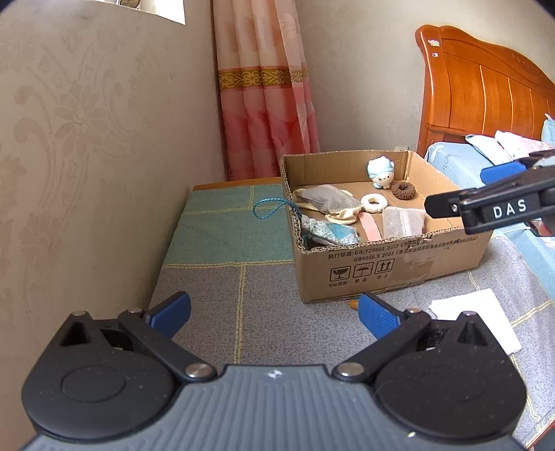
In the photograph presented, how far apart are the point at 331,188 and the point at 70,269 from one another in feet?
1.157

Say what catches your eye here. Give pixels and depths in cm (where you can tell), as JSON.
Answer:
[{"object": "white paper", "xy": [495, 317]}, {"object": "grey sachet", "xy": [326, 203], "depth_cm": 34.9}, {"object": "cardboard box", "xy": [399, 264], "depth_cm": 24.6}, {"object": "wooden headboard", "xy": [486, 93]}]

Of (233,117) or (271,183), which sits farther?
(233,117)

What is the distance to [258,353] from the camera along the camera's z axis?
0.756ft

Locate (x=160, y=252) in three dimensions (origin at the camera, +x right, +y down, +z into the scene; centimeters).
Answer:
(-16.9, 2.8, 35.7)

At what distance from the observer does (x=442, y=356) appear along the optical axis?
57mm

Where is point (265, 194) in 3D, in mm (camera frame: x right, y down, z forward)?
(-16, -70, 459)

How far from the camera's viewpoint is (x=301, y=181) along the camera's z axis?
1.470 feet

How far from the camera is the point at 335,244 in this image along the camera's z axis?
0.295m

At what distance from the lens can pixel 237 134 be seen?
0.801 metres

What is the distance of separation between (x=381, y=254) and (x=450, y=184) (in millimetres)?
205

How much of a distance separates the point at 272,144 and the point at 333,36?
26.67 inches

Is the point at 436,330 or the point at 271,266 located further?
the point at 271,266

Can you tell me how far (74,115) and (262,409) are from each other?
10.45 inches

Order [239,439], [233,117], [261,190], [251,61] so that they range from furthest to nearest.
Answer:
1. [233,117]
2. [251,61]
3. [261,190]
4. [239,439]

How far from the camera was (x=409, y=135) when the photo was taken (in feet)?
3.922

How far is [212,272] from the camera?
32.0 centimetres

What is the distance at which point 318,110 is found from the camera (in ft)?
3.728
